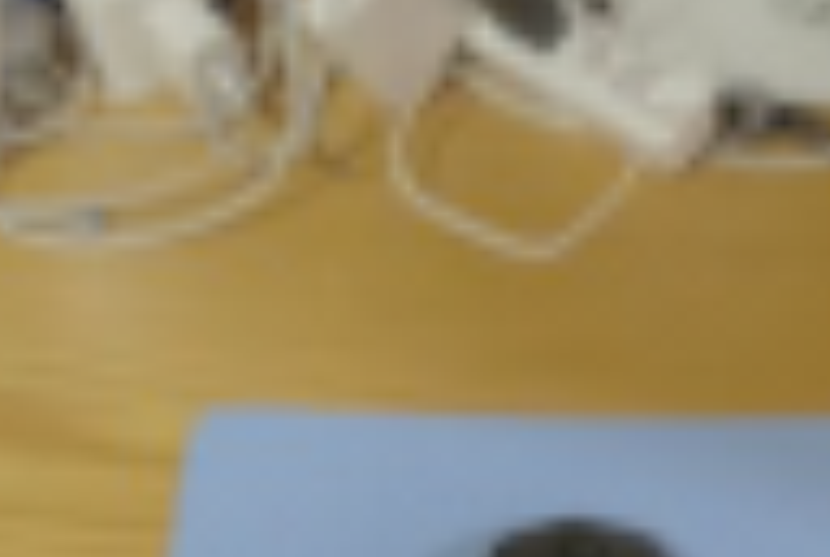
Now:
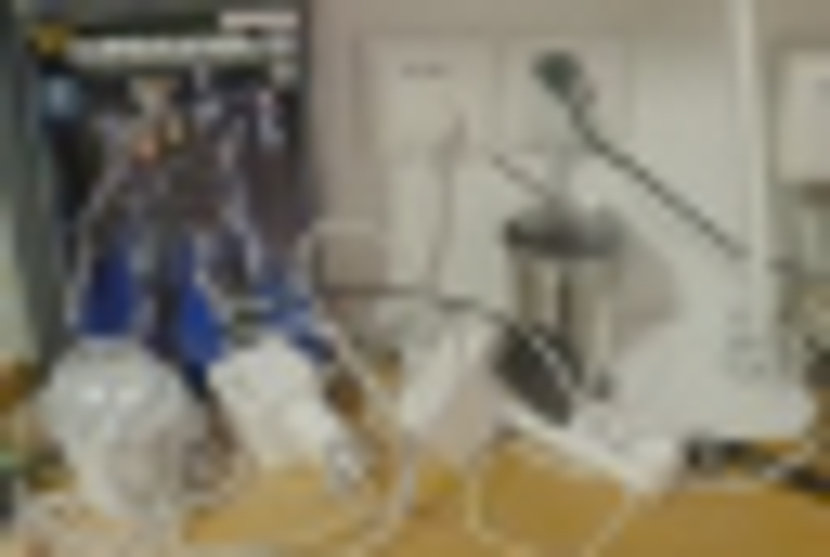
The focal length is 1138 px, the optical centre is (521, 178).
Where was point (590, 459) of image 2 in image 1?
[580, 102]
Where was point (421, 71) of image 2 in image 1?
out of view
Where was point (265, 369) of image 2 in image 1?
out of view
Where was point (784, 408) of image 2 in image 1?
out of view
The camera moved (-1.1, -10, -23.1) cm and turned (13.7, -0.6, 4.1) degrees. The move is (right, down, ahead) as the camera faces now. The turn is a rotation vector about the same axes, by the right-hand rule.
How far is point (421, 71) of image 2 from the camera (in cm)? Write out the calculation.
In image 1: out of view, so can't triangulate
Estimated depth ≈ 79.2 cm
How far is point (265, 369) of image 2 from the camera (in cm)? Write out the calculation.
In image 1: out of view, so can't triangulate
Estimated depth ≈ 75.6 cm
